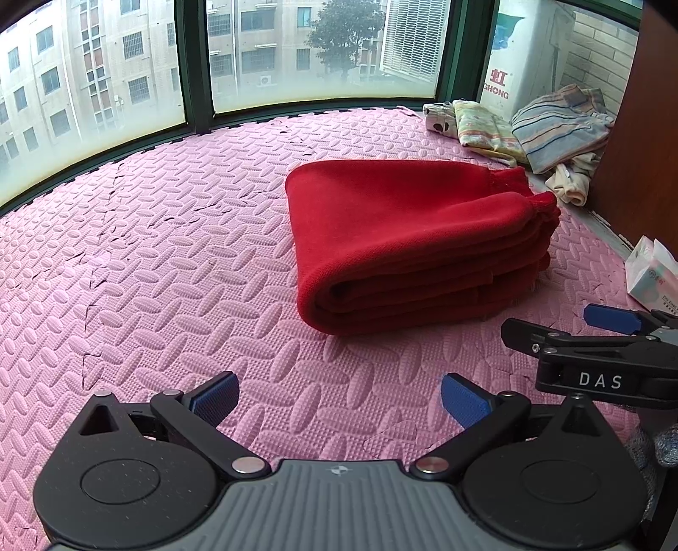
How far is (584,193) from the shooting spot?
0.350m

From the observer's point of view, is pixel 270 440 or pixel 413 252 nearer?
pixel 270 440

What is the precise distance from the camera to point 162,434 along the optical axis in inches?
3.07

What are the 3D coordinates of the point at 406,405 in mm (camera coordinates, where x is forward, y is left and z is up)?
(183, -40, -65)

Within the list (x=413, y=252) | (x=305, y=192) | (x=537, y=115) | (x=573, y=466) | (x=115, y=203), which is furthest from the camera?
(x=537, y=115)

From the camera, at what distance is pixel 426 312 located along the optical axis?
0.219 metres

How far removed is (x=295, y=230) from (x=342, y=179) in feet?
0.231

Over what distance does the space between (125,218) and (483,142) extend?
1.776 feet

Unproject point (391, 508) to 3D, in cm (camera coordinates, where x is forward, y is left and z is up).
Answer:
(4.7, -0.9, -3.8)

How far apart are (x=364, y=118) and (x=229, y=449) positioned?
60.7 centimetres

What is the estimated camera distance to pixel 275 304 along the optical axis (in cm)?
23.2

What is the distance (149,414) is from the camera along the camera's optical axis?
0.258 ft

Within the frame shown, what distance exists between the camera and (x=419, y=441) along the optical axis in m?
0.167

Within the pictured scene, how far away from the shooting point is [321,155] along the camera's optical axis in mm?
406

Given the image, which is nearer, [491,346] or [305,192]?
[491,346]

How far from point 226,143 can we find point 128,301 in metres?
0.325

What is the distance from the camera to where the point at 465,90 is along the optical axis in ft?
2.069

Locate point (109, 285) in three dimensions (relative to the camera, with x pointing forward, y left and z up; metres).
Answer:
(0.234, 0.214, 0.013)

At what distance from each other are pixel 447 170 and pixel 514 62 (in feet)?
2.733

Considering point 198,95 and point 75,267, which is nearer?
point 75,267

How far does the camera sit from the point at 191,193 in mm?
335

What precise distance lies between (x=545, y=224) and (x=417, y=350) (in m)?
0.170

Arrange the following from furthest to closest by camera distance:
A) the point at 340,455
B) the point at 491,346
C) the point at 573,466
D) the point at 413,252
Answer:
the point at 491,346
the point at 413,252
the point at 340,455
the point at 573,466
